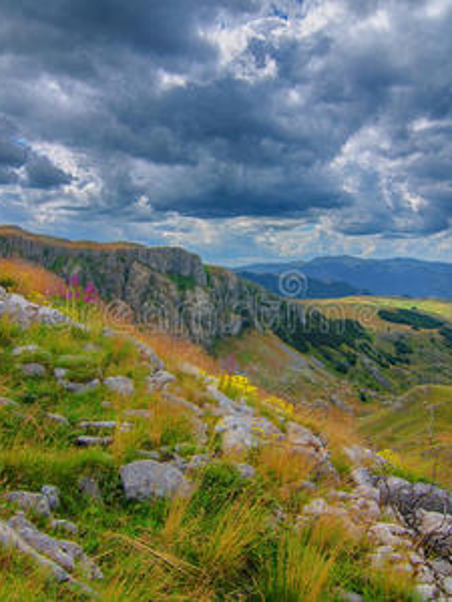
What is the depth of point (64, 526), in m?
4.006
